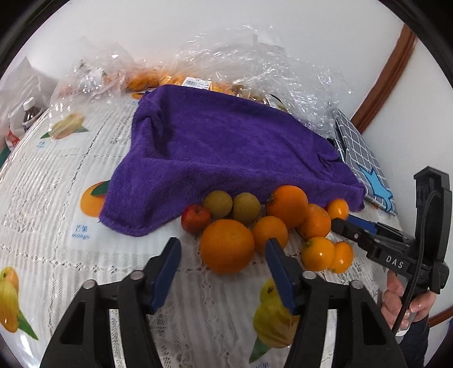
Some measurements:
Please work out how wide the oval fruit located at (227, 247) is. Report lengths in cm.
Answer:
3.7 centimeters.
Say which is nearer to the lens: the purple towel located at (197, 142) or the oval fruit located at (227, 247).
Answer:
The oval fruit.
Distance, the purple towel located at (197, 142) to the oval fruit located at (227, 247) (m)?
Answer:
0.142 meters.
